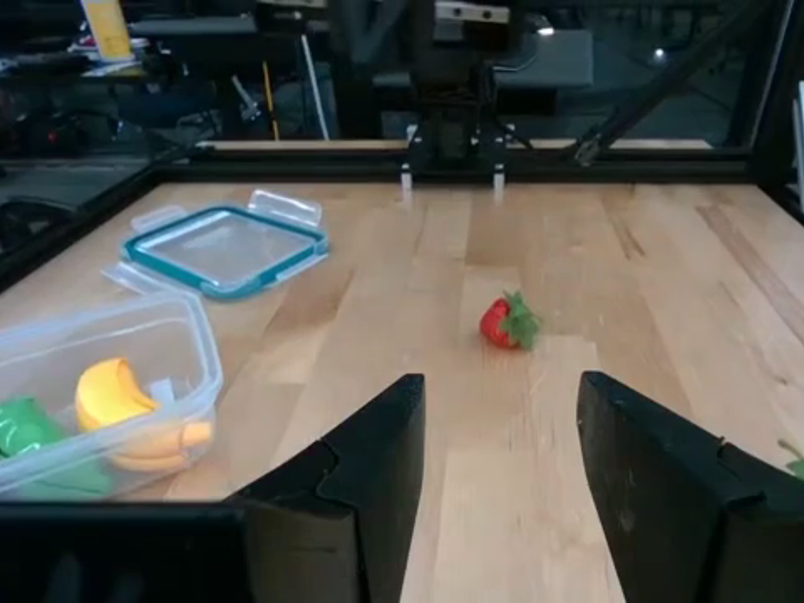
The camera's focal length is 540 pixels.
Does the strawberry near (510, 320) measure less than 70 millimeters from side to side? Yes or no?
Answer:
Yes.
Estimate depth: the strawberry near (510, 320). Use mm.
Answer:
357 millimeters.
